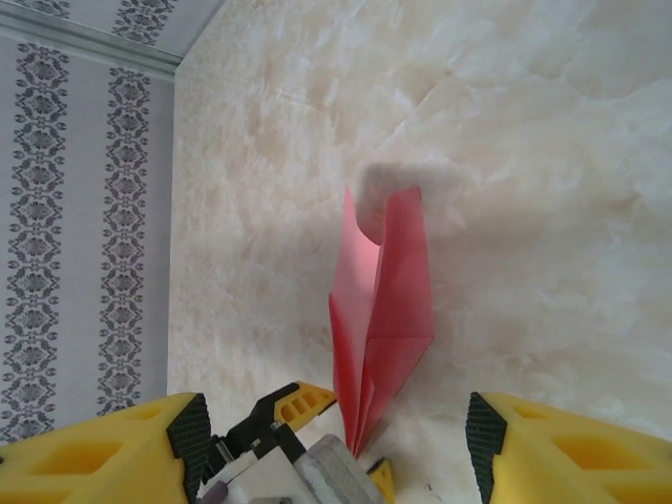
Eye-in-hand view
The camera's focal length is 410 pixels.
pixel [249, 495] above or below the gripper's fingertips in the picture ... below
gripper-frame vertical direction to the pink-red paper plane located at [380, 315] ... down
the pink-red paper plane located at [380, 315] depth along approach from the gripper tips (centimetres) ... 16
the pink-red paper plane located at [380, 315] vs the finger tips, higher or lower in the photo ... higher
